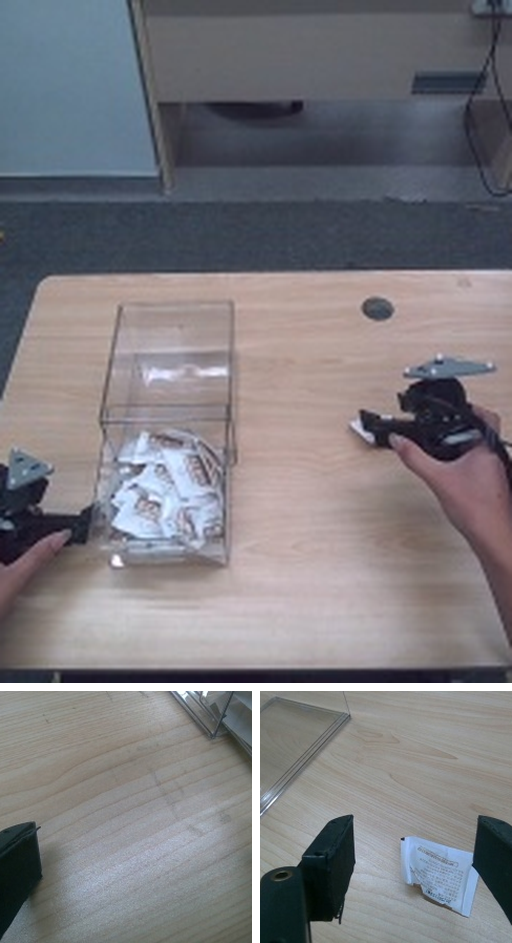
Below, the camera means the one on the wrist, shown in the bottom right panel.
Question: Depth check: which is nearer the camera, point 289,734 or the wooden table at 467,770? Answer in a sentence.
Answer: The wooden table at 467,770 sits closer.

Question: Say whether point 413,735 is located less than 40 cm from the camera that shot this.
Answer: Yes

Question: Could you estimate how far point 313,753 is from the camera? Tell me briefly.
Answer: 28.1 cm or so.

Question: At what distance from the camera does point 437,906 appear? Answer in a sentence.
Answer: Its depth is about 17.0 cm.

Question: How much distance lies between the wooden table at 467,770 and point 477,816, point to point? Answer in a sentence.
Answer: I'd say 5.7 cm.

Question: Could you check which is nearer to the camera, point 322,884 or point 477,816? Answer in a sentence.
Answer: It looks like point 322,884 is nearer.

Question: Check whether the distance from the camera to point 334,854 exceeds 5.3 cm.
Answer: Yes

